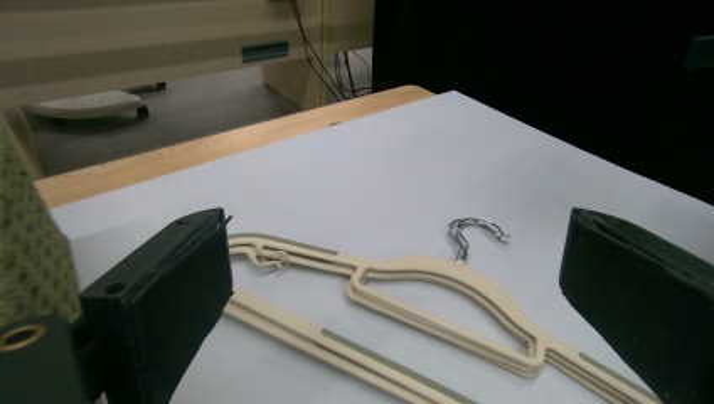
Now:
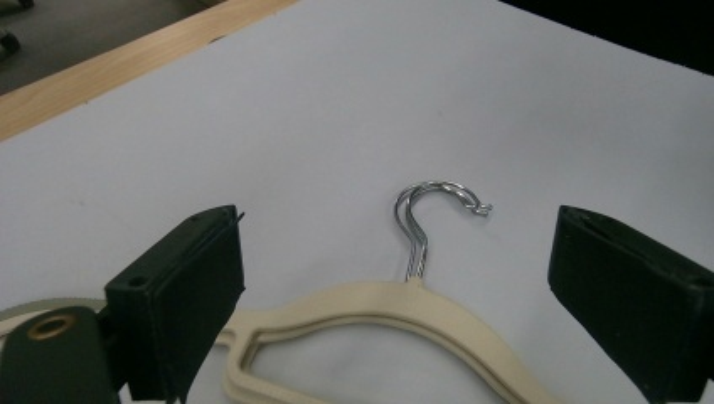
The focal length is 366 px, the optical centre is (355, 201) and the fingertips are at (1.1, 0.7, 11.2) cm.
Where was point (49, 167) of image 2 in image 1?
[243, 175]
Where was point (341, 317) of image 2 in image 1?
[416, 272]
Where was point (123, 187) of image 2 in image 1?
[286, 192]
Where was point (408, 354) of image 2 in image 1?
[455, 299]
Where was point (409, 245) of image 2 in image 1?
[457, 249]
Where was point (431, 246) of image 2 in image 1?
[470, 252]
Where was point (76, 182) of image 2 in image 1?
[259, 185]
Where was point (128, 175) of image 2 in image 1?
[289, 187]
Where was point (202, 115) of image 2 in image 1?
[331, 163]
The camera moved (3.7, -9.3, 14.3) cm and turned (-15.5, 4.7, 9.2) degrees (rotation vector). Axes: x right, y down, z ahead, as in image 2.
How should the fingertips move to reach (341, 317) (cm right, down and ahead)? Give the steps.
Same point in image 1: (416, 272)
Lens distortion: small
Corrected for the turn = (416, 272) rotated by (15.5, -4.7, -9.2) degrees = (387, 164)
Disparity in y = 164 − 317 = -153 px
Pixels from centre = 164 − 201 = -37 px
Depth = (focal length × move down − pixels from centre × move ahead) / disparity = (366 × (-9.3) − (-37) × 14.3) / (-153) = (-3403.8 − (-529.1)) / (-153) = -2874.7 / (-153) = 18.8 cm
Right of the camera = (x − centre x) × depth / focal length = (341 − 355) × 18.8 / 366 = -0.7 cm
Down from the camera = (y − centre y) × depth / focal length = (317 − 201) × 18.8 / 366 = 6.0 cm
Offset = (right, down, depth) − fingertips = (-0.7, 6.0, 18.8) − (1.1, 0.7, 11.2) = (-1.8, 5.3, 7.6) cm
Between the fingers? no
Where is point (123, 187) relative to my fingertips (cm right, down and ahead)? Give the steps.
Same point in image 1: (286, 192)
Lens distortion: small
Corrected for the turn = (286, 192) rotated by (15.5, -4.7, -9.2) degrees = (242, 104)
Disparity in x = 242 − 123 = 119 px
Pixels from centre = 242 − 355 = -113 px
Depth = (focal length × move right − pixels from centre × move ahead) / disparity = (366 × 3.7 − (-113) × 14.3) / 119 = (1354.2 − (-1615.9)) / 119 = 2970.1 / 119 = 25.0 cm
Right of the camera ≈ -16.0 cm
Down from the camera ≈ -0.9 cm
Offset = (right, down, depth) − fingertips = (-16.0, -0.9, 25.0) − (1.1, 0.7, 11.2) = (-17.1, -1.6, 13.8) cm
Between the fingers? no
